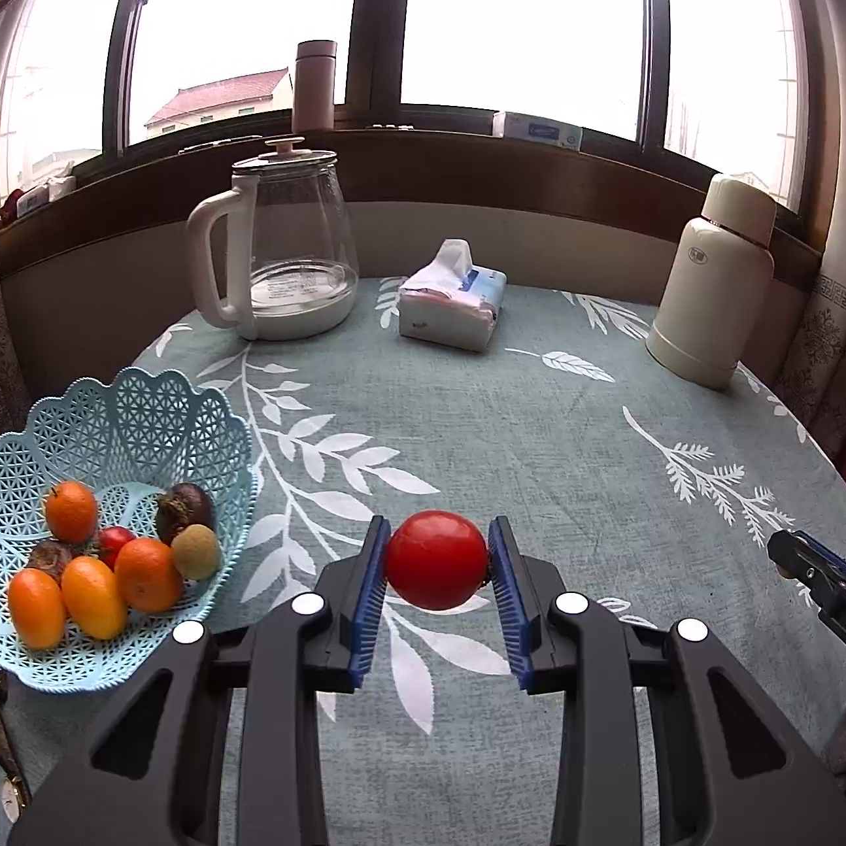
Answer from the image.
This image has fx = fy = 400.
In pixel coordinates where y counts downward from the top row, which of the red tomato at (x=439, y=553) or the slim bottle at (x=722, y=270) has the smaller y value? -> the slim bottle
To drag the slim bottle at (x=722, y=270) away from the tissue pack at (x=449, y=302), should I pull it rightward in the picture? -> yes
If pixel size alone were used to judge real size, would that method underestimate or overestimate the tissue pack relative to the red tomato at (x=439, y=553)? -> underestimate
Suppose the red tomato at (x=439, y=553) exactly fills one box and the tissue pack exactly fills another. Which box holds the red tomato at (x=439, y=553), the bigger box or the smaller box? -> the smaller box
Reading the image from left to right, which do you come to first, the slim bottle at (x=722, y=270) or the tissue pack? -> the tissue pack
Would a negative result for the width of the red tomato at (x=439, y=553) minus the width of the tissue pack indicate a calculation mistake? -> no
